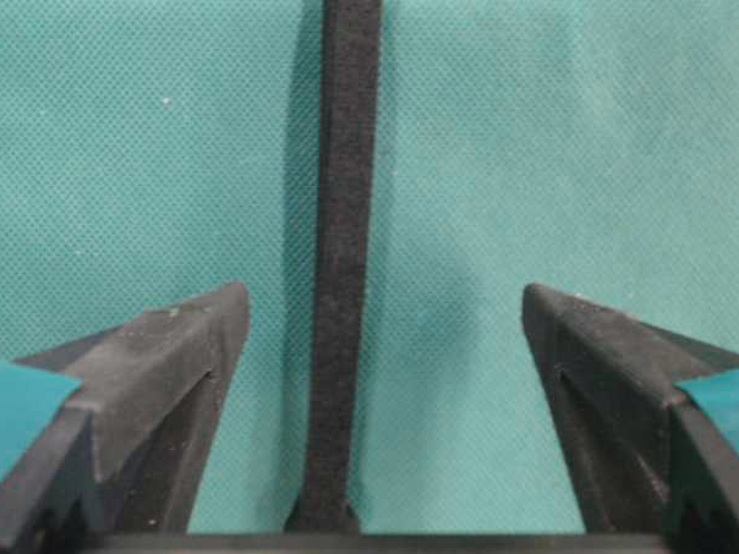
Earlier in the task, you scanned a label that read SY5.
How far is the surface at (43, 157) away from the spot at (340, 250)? ~69 mm
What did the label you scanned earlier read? The label read SY5.
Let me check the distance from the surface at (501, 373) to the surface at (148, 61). ~105 mm
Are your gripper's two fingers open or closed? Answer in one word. Open
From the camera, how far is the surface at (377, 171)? ~176 mm
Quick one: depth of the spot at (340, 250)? ~161 mm
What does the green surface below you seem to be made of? Textured woven-looking fabric
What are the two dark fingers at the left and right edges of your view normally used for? They are normally used for gripping and holding objects.
